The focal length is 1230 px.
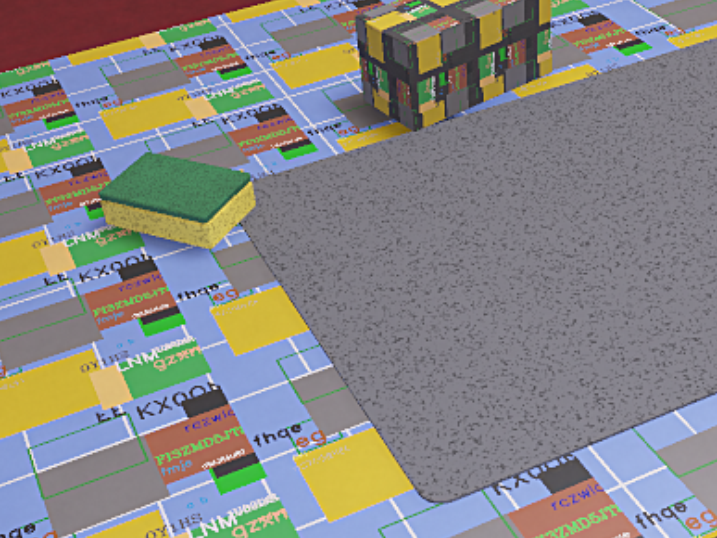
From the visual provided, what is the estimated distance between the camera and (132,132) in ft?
3.295

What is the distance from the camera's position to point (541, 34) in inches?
38.72

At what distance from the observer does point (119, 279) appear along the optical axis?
0.842m

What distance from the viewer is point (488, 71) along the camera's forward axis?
38.15 inches

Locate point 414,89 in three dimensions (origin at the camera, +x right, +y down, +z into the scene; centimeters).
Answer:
(4.2, -13.6, 93.5)

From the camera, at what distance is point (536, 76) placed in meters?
1.002

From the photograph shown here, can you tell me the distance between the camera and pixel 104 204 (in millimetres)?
879

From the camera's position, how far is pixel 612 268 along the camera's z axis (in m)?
0.792

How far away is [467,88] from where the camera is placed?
37.99 inches

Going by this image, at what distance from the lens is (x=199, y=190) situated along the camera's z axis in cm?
86.5
